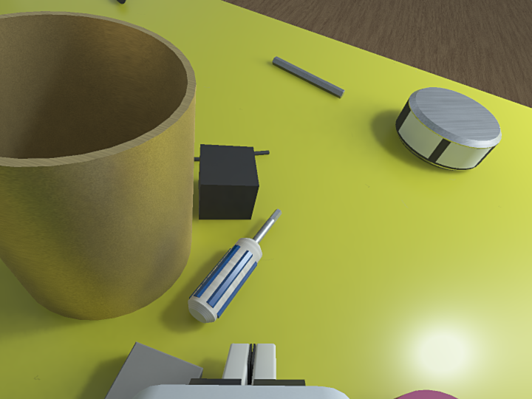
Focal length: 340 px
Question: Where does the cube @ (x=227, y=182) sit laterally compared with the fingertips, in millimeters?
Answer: 17 mm to the left.

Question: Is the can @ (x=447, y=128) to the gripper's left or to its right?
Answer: Right, that's it.

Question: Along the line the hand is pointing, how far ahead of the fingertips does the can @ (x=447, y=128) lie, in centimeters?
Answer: Around 12.9 cm forward.

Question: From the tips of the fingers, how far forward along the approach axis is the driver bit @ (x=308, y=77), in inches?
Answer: Looks like 7.9 in.

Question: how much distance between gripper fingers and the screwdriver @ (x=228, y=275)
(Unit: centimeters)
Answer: Around 4.2 cm, I'd say.

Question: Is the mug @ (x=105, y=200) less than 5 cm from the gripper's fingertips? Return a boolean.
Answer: False

